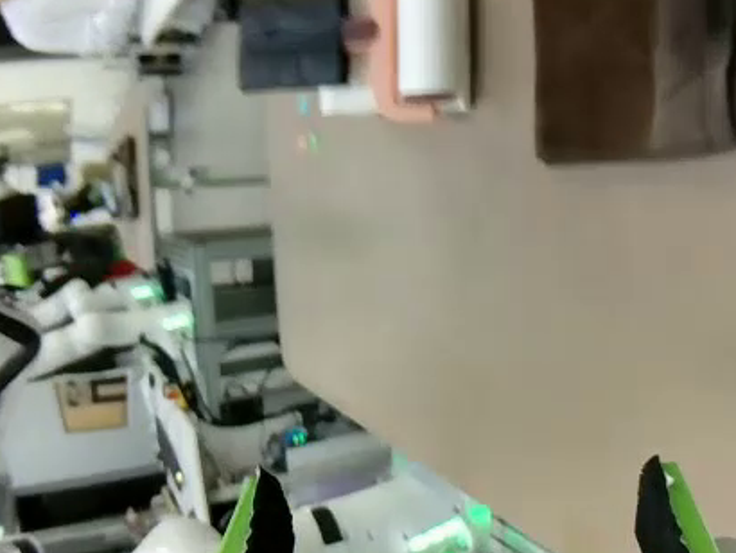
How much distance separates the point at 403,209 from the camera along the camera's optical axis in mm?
588

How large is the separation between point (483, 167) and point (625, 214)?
14.0 cm

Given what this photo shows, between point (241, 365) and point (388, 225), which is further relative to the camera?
point (241, 365)

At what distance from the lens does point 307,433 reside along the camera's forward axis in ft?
7.570

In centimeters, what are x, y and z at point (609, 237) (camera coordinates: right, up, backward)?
(14.4, 2.4, -37.5)

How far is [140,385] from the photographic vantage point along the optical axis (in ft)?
9.489

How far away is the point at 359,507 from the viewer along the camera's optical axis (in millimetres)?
782

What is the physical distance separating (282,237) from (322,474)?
5.016 ft

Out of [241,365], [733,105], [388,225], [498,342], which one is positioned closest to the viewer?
[733,105]

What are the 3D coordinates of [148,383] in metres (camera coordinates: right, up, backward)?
(-0.960, -0.456, -2.728)

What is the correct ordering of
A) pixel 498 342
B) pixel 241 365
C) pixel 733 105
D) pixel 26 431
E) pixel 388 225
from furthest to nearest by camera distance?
1. pixel 26 431
2. pixel 241 365
3. pixel 388 225
4. pixel 498 342
5. pixel 733 105

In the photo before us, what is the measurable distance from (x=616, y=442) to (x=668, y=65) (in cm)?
22.9

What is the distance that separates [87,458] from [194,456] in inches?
141.17

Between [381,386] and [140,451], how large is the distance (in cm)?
530.0

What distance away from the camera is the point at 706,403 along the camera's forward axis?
1.046 feet

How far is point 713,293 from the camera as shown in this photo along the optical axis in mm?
310

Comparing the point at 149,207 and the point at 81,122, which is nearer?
the point at 149,207

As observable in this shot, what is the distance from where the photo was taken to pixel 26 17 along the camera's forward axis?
1.704m

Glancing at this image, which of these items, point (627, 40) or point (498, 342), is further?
point (498, 342)

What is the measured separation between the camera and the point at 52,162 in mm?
5147

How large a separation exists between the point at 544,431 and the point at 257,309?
1.892 metres

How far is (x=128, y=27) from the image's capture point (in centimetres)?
182.6

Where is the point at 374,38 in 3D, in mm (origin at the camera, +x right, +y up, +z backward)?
(2, 178, -472)
